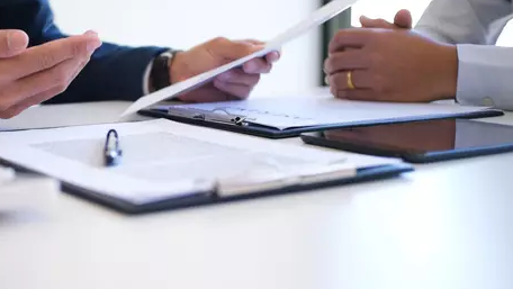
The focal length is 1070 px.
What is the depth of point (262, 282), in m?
0.642
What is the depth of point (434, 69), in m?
1.297
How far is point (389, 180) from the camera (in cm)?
82.3
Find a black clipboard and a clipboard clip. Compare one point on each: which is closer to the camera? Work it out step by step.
Black clipboard: pixel (187, 199), depth ≈ 74.6 cm
Clipboard clip: pixel (213, 116), depth ≈ 112.0 cm
Compare the depths: 74.6 < 112.0
Closer: black clipboard
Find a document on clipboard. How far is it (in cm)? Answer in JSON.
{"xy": [169, 163], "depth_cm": 84.7}
